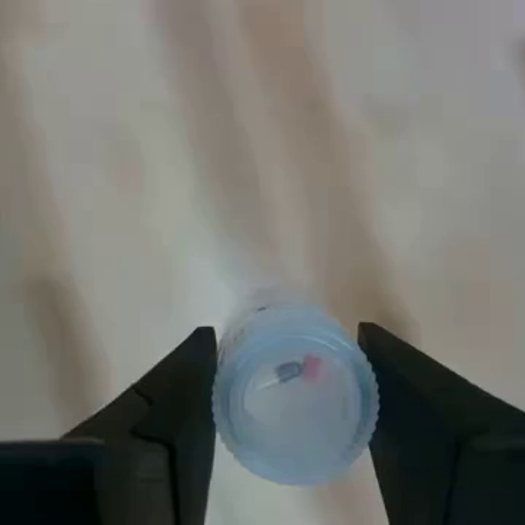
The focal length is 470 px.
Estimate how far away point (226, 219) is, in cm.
25.3
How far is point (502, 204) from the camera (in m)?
0.222
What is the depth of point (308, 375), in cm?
8.3
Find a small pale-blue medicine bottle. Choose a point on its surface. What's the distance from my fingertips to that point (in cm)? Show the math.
Where the fingertips would meet: at (281, 349), depth ≈ 11.0 cm
Small pale-blue medicine bottle: at (292, 394), depth ≈ 8.3 cm
Forward = object depth − fingertip depth = 8.3 − 11.0 = -2.7 cm
Right of the fingertips ≈ 0.0 cm
Down from the fingertips ≈ 0.3 cm
Straight-line distance = √(forward² + right² + down²) = √((-2.7)² + 0.0² + 0.3²) = 2.7 cm
